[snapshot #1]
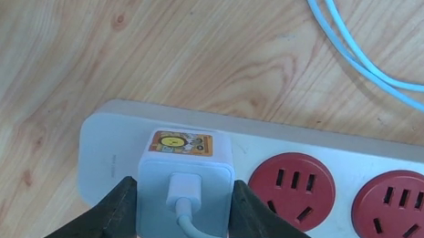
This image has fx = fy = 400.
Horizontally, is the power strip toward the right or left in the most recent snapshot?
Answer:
left
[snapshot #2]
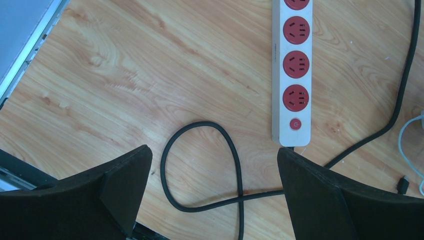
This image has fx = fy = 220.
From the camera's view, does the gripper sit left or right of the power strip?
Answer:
left
